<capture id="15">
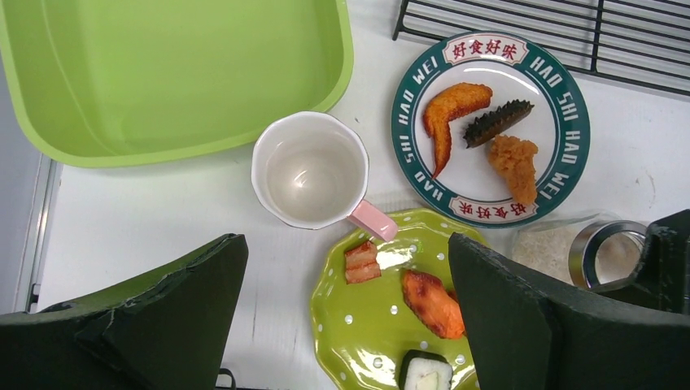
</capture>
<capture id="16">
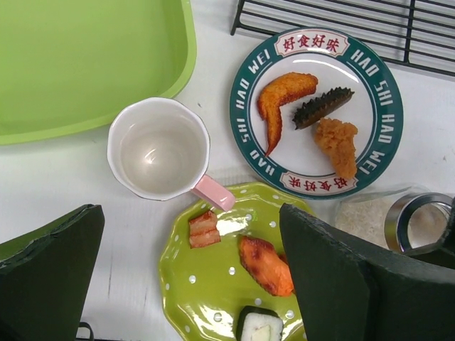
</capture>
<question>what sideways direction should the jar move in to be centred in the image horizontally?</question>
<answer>left</answer>
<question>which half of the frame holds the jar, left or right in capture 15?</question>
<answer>right</answer>
